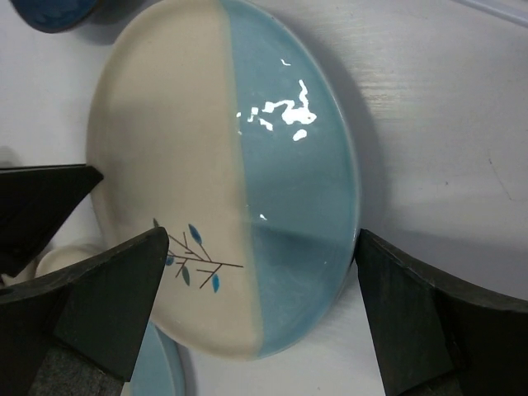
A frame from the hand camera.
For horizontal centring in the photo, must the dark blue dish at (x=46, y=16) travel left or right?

right

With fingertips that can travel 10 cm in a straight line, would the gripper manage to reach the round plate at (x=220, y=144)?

yes

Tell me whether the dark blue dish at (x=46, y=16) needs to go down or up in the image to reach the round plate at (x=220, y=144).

down

